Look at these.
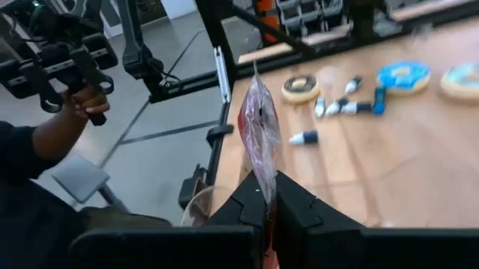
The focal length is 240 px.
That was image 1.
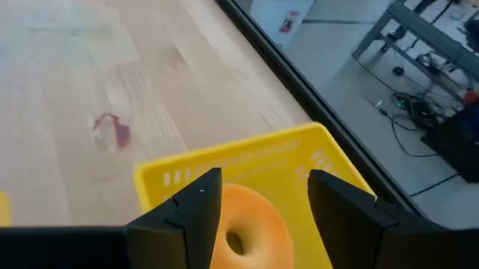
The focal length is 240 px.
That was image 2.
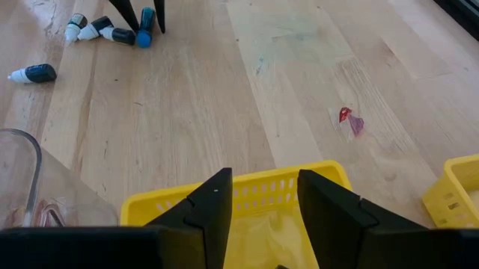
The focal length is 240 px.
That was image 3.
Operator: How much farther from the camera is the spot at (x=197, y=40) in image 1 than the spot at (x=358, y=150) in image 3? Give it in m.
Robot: 4.01 m
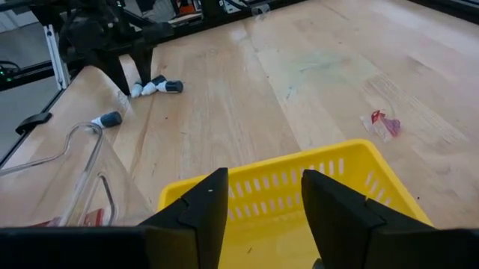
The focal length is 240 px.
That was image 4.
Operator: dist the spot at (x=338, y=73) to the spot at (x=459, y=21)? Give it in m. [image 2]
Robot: 1.63 m
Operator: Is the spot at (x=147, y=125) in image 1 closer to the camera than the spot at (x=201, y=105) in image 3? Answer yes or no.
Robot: No
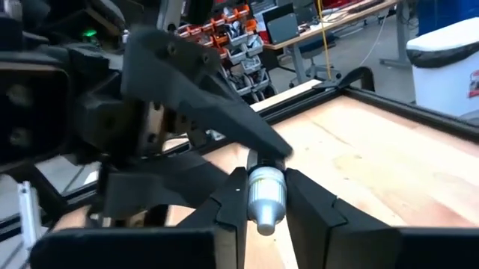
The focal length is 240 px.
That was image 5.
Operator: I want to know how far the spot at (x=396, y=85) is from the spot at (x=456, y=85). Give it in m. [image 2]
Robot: 0.45 m
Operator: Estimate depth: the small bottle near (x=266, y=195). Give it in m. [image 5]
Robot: 0.09 m
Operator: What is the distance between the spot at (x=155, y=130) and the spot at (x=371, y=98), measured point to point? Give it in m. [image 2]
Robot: 2.18 m
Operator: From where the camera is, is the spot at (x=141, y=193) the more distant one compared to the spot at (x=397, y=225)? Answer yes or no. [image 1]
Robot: Yes
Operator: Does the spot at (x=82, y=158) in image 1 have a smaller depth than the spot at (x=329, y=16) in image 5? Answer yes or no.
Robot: Yes
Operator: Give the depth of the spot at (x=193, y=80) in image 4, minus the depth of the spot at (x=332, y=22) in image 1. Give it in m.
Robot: -1.62 m
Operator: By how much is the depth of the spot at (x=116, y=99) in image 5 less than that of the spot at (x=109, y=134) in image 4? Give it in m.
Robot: 0.23 m
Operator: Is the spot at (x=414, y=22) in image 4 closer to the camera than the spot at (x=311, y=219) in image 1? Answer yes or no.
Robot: No
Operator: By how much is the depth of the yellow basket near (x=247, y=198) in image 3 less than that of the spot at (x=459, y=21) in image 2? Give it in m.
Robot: 2.33 m
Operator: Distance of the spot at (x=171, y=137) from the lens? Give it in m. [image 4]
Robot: 0.32 m
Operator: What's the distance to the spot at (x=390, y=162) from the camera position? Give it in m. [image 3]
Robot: 0.23 m
